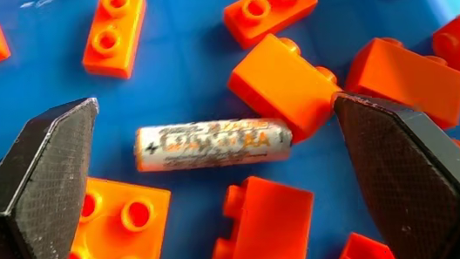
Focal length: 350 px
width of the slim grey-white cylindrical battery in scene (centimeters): 1.3
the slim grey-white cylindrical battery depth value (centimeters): 10.0
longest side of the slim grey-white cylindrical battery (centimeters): 4.6
